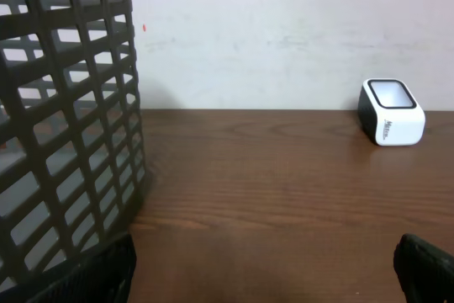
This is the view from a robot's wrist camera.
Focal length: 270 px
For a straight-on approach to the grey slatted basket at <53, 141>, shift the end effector 13 cm left and 0 cm up.
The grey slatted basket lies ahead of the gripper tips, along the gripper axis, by 9 cm.
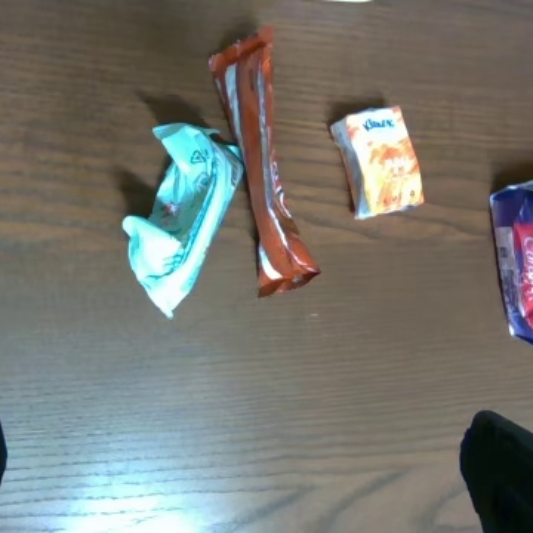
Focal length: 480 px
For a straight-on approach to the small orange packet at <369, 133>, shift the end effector 10 cm right and 1 cm up.
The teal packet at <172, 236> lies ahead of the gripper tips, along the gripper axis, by 19 cm.
